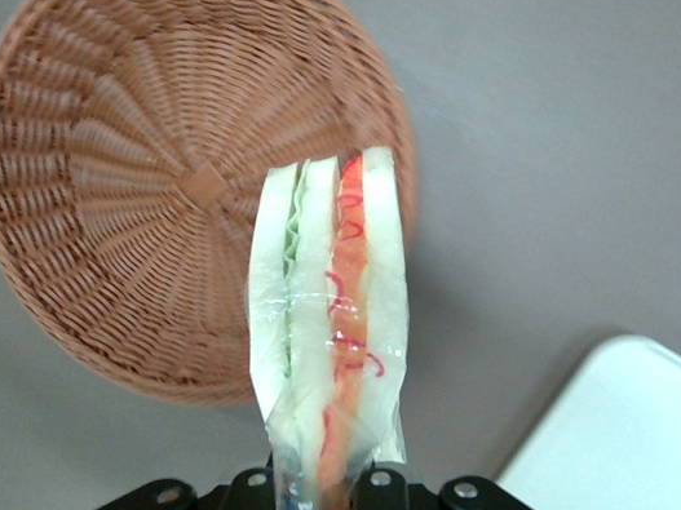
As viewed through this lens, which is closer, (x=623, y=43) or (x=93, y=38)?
(x=623, y=43)

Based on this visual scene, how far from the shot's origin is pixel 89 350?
35.3cm

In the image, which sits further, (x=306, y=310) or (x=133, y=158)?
(x=133, y=158)

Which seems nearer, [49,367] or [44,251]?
[44,251]

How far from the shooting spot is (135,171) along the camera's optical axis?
370 millimetres

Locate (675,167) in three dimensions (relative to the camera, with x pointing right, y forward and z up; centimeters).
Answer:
(22.4, 32.4, 5.9)

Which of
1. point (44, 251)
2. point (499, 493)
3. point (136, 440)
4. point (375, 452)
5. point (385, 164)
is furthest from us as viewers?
point (136, 440)

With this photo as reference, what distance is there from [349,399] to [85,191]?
0.321 metres

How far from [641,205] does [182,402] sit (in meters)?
0.342

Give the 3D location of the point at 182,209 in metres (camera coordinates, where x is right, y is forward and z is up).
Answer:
(-0.112, 0.367, 0.032)

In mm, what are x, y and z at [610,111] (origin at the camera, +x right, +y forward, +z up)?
(179, 326, 95)

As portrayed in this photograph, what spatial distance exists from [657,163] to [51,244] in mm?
426

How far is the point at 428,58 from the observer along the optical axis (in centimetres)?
33.9

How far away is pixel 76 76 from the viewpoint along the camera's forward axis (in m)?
0.357

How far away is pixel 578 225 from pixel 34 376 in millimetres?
447

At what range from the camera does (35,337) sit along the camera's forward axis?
0.421m

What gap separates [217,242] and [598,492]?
1.132 ft

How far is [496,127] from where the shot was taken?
13.33 inches

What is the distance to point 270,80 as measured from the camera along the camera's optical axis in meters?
0.343

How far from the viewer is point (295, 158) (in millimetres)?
346

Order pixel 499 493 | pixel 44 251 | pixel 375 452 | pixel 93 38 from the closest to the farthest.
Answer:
pixel 499 493
pixel 375 452
pixel 93 38
pixel 44 251

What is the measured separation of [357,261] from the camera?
15.6 cm

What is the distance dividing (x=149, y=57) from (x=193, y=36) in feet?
0.114
